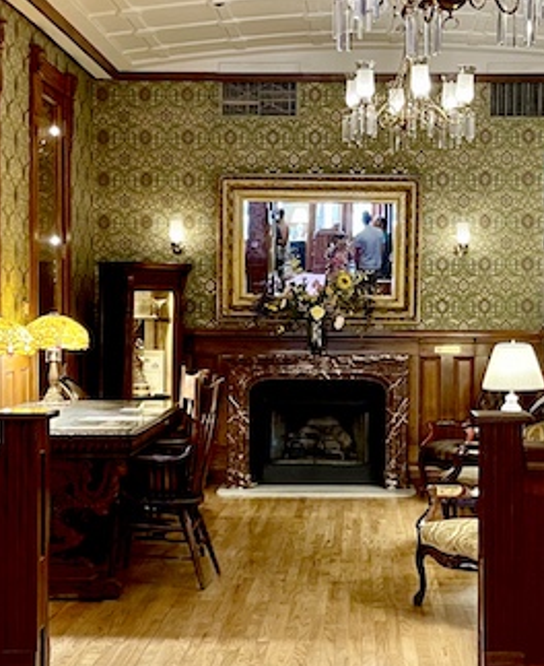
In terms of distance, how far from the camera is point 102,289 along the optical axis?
10307mm

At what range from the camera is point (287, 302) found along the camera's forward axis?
33.0ft

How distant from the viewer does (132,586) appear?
6.67 m

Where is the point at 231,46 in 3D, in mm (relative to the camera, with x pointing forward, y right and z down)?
(9823, -350, -2494)

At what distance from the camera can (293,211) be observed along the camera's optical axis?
34.1 feet

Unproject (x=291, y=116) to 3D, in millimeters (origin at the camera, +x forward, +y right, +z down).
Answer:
(10460, 181, -2003)

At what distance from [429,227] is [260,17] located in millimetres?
2657

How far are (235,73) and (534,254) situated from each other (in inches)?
126

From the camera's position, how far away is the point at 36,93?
27.7 ft

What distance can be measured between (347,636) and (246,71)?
20.2 feet

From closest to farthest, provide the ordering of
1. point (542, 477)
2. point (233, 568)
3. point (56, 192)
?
point (542, 477)
point (233, 568)
point (56, 192)

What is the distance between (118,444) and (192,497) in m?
0.80

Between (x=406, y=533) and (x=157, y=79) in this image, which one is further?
(x=157, y=79)

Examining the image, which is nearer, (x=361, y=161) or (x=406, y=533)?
(x=406, y=533)

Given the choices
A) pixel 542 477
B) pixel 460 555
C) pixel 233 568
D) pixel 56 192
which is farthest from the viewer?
pixel 56 192

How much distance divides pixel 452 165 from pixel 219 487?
360cm

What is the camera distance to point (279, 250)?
34.2ft

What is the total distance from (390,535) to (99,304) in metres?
3.65

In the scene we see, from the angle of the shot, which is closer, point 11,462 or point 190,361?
point 11,462

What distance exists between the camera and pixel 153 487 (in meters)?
7.30

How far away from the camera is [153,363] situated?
33.1 feet

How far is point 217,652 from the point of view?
5398mm

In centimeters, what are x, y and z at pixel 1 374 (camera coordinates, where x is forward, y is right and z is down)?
(737, -172, 25)
